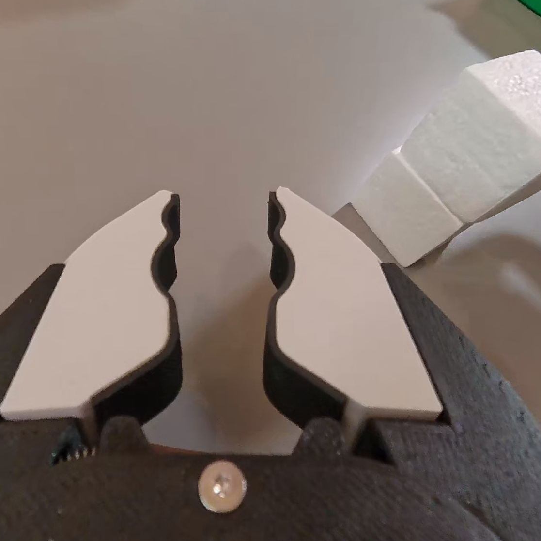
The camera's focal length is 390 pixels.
For this image, determine the depth of the point at (301, 32). about 29 cm
i need the depth for the point at (413, 346) about 8 cm
Where along the depth axis is the point at (22, 378), counting from the camera? about 7 cm
If I'm looking through this camera, how far away is the point at (249, 345)? about 18 cm
How far into the scene is the point at (397, 12), counting from the camera? about 35 cm
